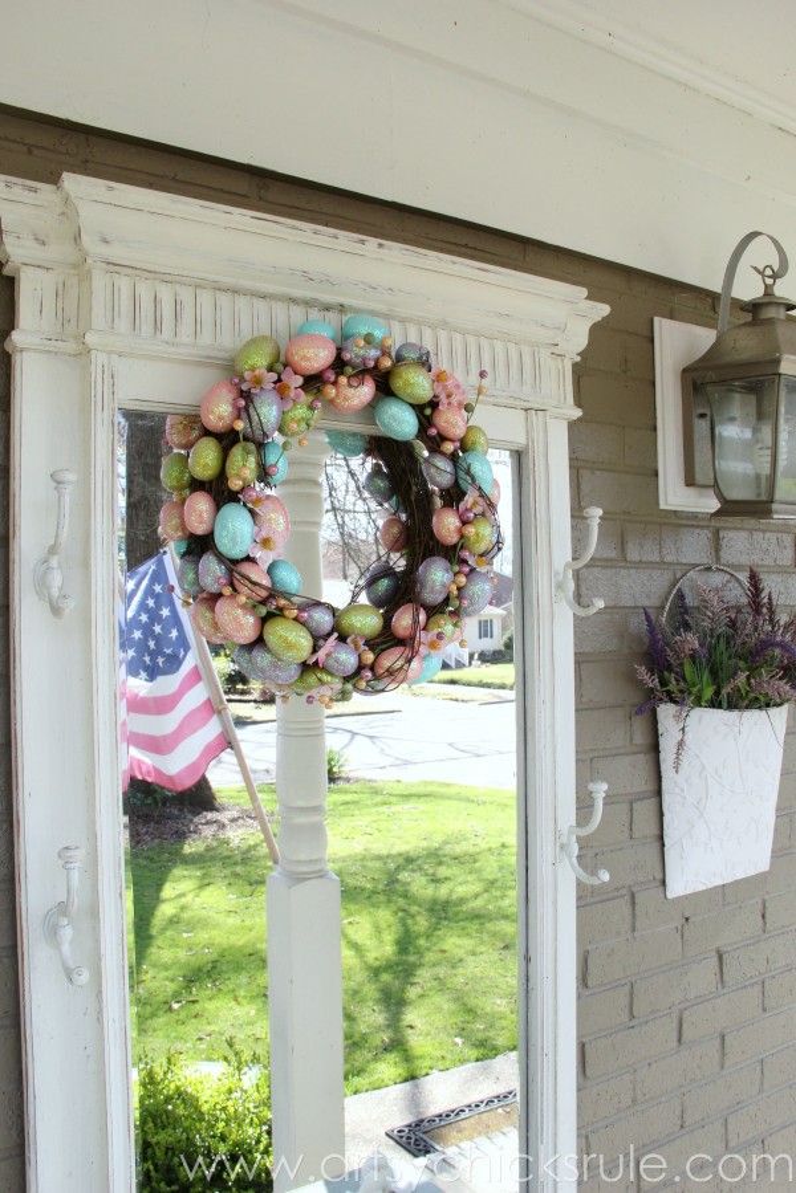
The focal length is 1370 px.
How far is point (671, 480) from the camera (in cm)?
207.1
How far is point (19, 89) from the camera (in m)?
1.554
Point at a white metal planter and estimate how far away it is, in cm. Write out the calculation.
Location: (718, 793)
Endpoints: (703, 890), (730, 712)
Span in the image = √((730 − 703)² + (890 − 712)²) = 180 px
Physical span ≈ 27.0 cm
Depth = focal length × physical span ÷ span in the image = 1370 × 27.0 ÷ 180 = 205.5 cm
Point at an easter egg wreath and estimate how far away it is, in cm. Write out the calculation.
Location: (397, 479)
Endpoints: (323, 322), (341, 699)
Span in the image = √((341 − 323)² + (699 − 322)²) = 377 px
Physical span ≈ 45.1 cm
Depth = focal length × physical span ÷ span in the image = 1370 × 45.1 ÷ 377 = 163.9 cm
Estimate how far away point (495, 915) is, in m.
1.887
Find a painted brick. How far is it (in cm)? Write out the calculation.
Location: (629, 1046)
Endpoints: (584, 1065), (675, 1027)
Span in the image = √((675 − 584)² + (1065 − 1027)²) = 99 px
Physical span ≈ 14.4 cm
Depth = focal length × physical span ÷ span in the image = 1370 × 14.4 ÷ 99 = 199.3 cm
